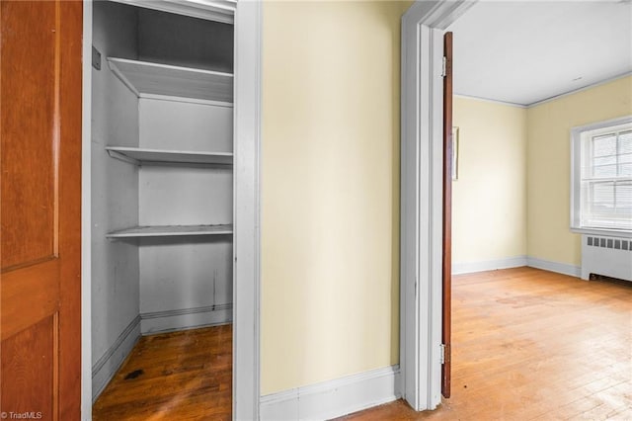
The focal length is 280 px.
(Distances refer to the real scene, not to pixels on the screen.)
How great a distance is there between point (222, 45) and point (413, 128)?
1.96 meters

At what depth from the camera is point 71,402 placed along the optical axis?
39.2 inches

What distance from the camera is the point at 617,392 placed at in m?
1.58

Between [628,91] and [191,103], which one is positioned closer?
[191,103]

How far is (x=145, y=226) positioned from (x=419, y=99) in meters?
2.15

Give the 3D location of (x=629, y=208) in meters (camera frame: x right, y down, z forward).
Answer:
(4.06, -0.03, 3.59)

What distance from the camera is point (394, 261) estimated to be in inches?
60.1

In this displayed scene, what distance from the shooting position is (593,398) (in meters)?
1.54

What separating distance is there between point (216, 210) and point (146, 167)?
2.07 feet

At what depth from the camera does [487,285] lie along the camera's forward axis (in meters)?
3.61

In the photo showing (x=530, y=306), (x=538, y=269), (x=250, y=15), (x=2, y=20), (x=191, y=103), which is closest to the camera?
(x=2, y=20)

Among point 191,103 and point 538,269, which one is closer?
point 191,103

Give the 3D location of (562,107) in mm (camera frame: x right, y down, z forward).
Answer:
(3683, -1542, 4145)

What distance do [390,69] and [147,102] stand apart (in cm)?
186

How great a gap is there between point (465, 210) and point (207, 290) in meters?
3.73

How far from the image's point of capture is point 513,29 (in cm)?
261

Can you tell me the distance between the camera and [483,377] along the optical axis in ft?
5.70

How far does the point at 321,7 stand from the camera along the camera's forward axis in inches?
53.1

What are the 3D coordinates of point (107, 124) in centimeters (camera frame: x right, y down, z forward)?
(-123, -51, 164)

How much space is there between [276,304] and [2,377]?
863mm

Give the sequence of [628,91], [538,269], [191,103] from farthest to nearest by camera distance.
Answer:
[538,269], [628,91], [191,103]

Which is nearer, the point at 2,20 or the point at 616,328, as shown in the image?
the point at 2,20

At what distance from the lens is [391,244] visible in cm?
152
